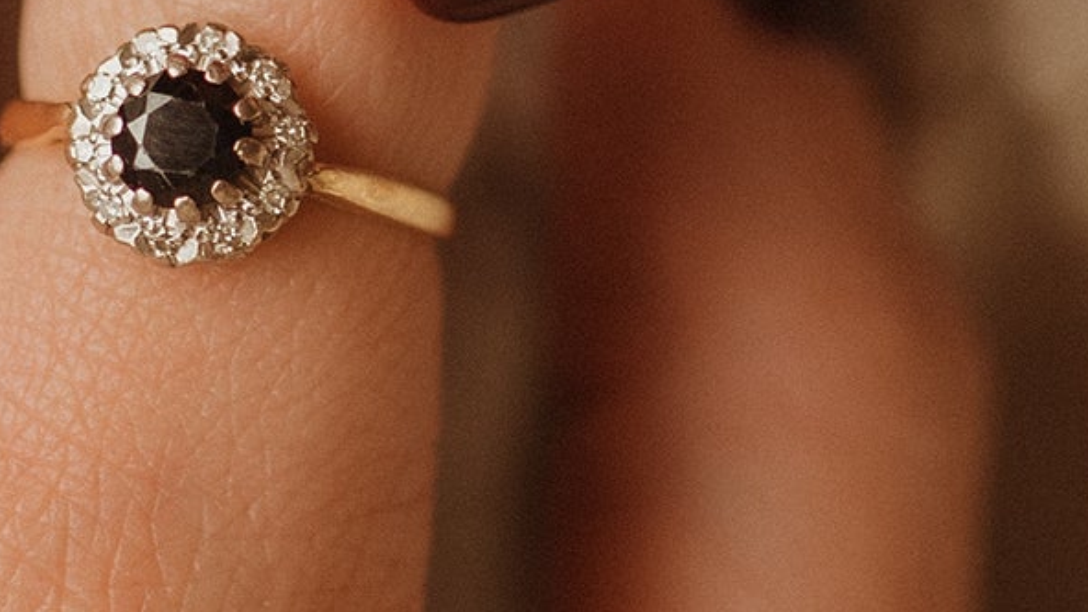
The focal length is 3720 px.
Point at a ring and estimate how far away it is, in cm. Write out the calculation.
Location: (201, 151)
Endpoints: (8, 103), (453, 214)
Apparent size = sqrt((453 - 8)**2 + (214 - 103)**2) = 459 px
Actual size ~ 1.9 cm
Distance from the camera = focal length * actual size / apparent size = 3720 * 1.9 / 459 = 15.4 cm
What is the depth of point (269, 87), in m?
0.155
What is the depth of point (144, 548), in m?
0.157
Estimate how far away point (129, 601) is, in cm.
15.7
